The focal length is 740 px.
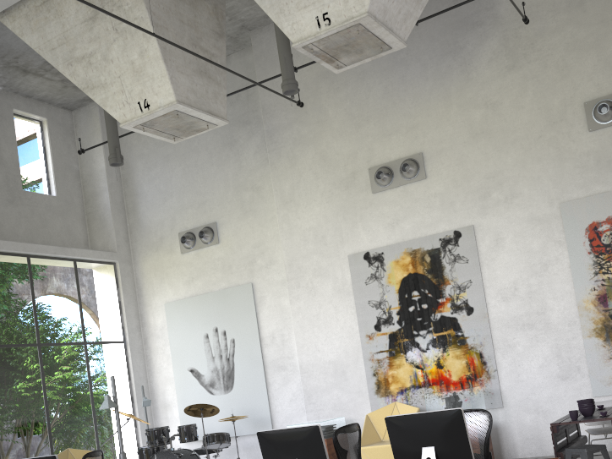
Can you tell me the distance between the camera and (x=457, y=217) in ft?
40.8

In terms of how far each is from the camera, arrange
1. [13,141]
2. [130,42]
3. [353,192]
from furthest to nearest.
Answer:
[13,141] → [353,192] → [130,42]

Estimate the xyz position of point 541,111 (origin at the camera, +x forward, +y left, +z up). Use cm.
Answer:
(1194, -369, 183)

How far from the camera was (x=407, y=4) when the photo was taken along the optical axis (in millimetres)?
9991

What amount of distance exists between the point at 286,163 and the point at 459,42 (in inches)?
148

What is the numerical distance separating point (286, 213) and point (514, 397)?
5402mm

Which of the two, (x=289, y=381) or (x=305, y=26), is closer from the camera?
(x=305, y=26)

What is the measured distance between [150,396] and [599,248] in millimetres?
9852

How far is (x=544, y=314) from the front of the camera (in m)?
11.5

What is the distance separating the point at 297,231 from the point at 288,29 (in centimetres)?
487

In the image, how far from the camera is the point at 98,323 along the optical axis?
4513 cm

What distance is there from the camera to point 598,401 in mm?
10945

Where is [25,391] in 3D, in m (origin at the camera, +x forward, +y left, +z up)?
(30.41, 11.65, -6.72)

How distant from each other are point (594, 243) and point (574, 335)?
1.43 m

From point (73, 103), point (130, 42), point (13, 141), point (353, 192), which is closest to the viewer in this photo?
point (130, 42)

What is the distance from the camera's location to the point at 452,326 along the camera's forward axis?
40.2 ft

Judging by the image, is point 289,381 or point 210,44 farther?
point 289,381

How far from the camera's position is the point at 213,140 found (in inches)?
624

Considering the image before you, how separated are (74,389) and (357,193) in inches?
972

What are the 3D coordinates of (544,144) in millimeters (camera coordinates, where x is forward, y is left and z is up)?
(11848, -3735, 1315)

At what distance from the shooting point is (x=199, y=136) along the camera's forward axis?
16046 mm

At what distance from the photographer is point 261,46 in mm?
14882

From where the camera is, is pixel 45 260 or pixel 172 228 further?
pixel 45 260
